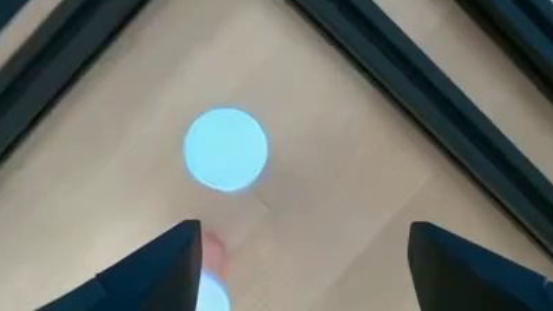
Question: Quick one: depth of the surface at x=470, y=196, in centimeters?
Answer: The depth is 21.3 centimetres.

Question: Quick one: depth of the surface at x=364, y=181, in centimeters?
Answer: The depth is 20.7 centimetres.

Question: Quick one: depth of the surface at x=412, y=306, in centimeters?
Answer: The depth is 21.6 centimetres.

